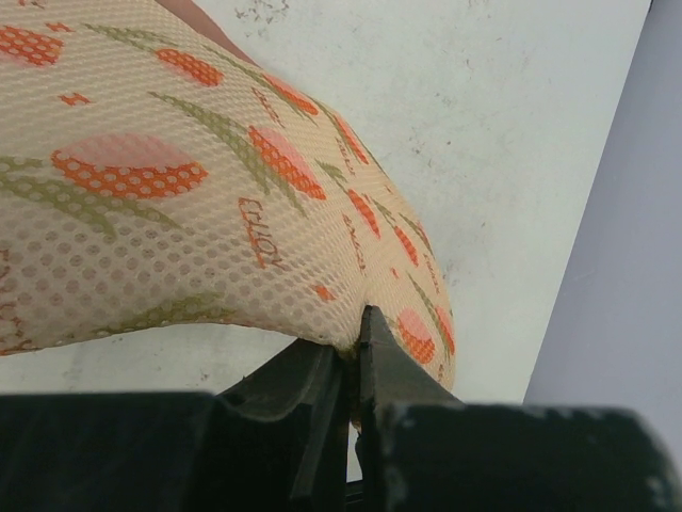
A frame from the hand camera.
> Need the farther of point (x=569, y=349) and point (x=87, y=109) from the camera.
point (x=569, y=349)
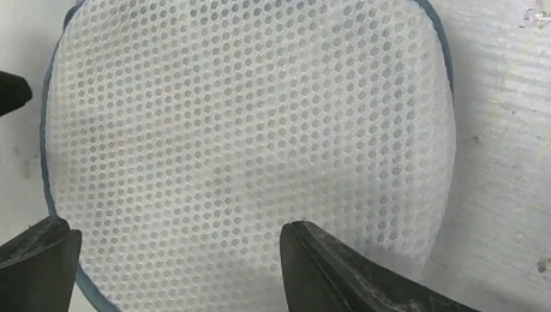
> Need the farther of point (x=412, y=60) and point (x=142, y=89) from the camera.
point (x=142, y=89)
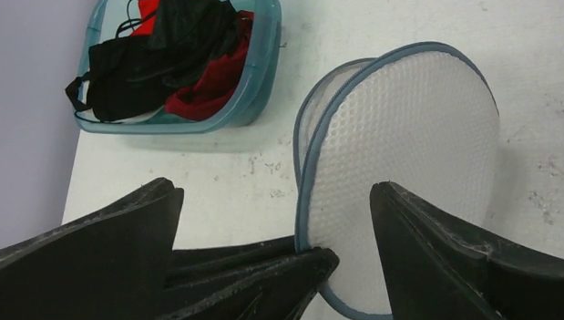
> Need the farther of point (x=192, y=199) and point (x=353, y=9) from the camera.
point (x=192, y=199)
